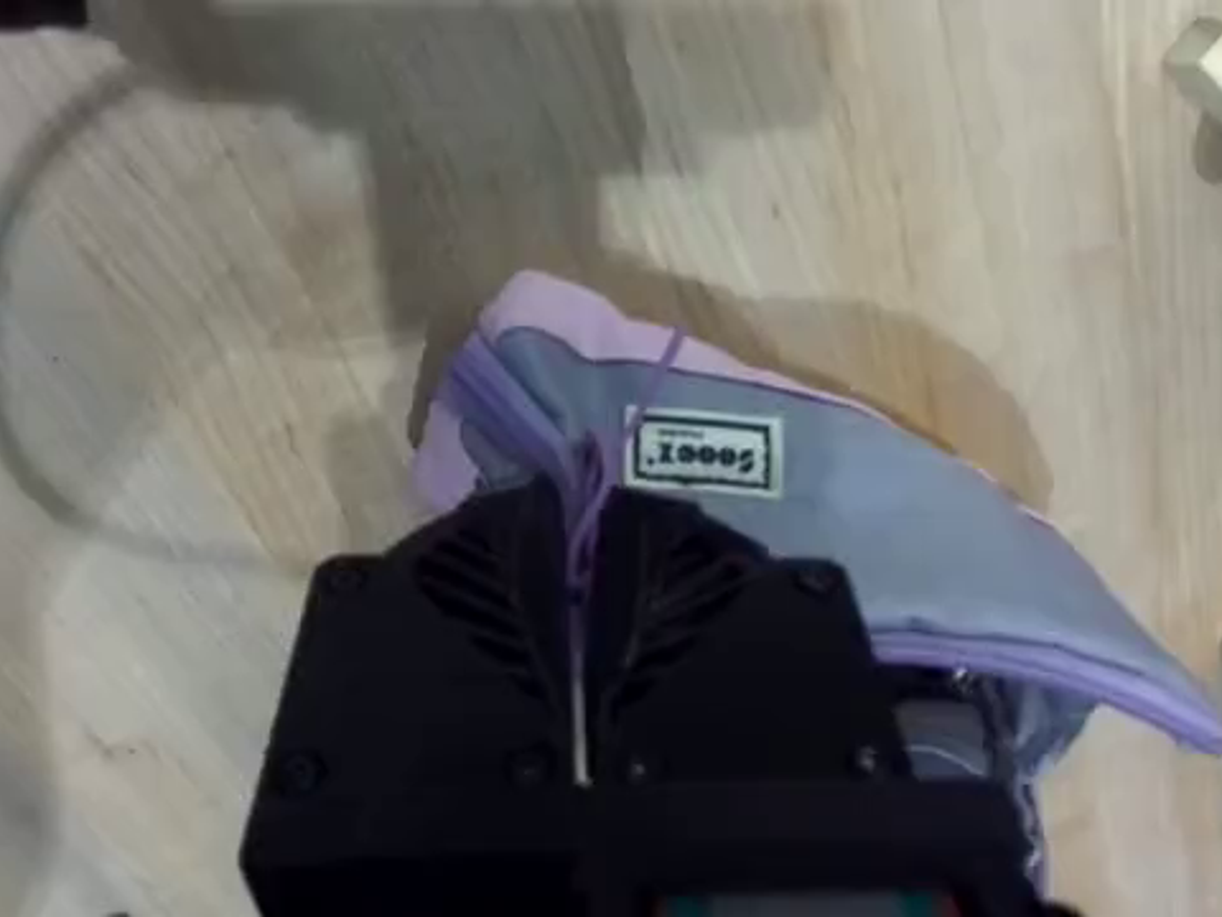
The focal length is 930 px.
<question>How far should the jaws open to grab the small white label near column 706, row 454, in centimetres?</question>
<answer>1.9</answer>
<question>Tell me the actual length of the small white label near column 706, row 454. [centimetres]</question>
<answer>3.6</answer>
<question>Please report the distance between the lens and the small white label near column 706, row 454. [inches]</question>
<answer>8.3</answer>
